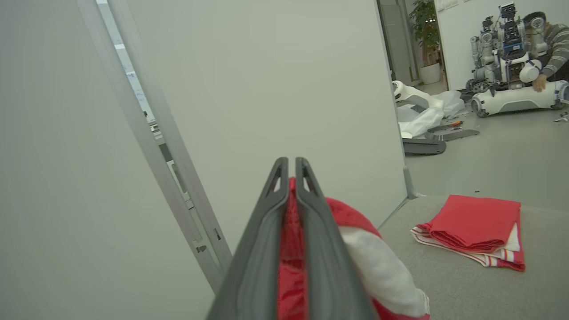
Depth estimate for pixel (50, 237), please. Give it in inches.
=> 14.7 inches
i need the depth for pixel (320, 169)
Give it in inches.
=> 30.5 inches
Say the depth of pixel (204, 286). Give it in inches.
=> 21.4 inches
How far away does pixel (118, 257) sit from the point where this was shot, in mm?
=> 438 millimetres
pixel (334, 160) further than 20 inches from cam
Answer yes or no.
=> yes
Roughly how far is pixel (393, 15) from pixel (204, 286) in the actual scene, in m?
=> 4.331 metres
